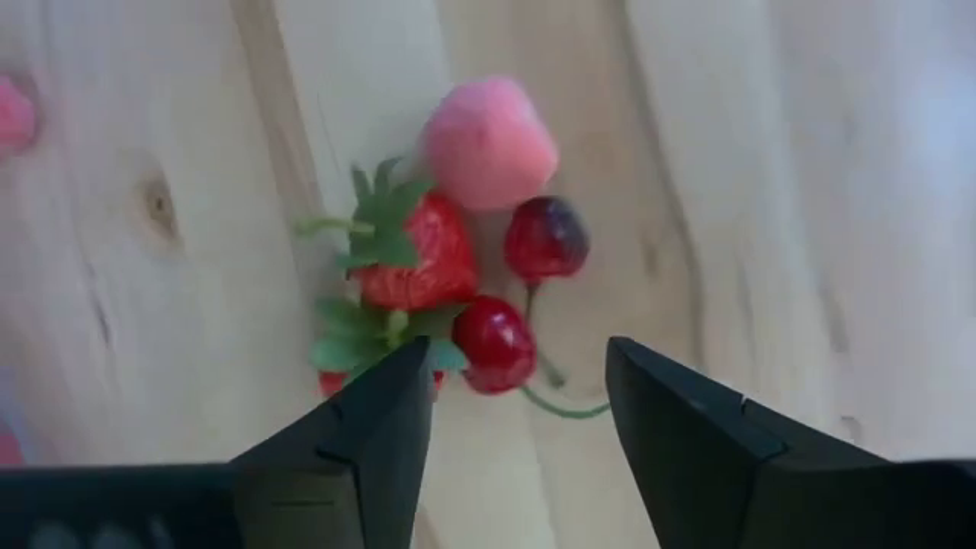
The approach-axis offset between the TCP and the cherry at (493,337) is 0.015 m.
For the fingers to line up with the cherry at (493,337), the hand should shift 0.009 m left.
